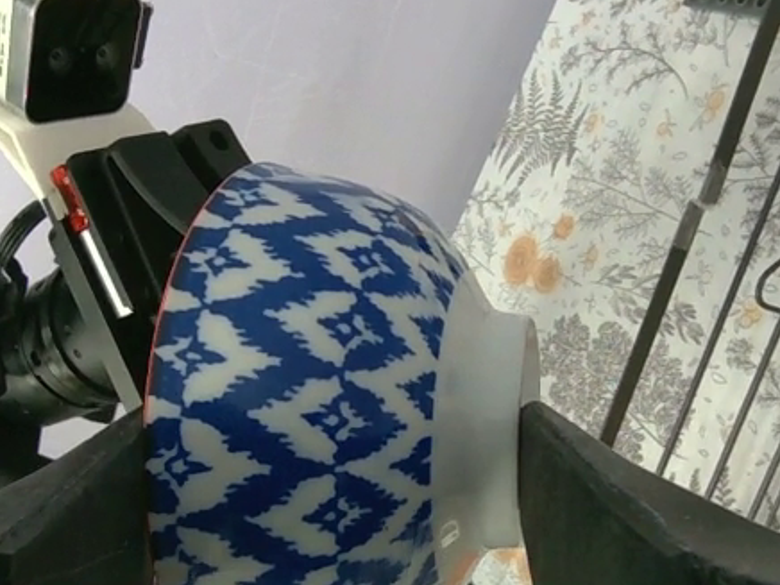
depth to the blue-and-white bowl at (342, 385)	123 mm
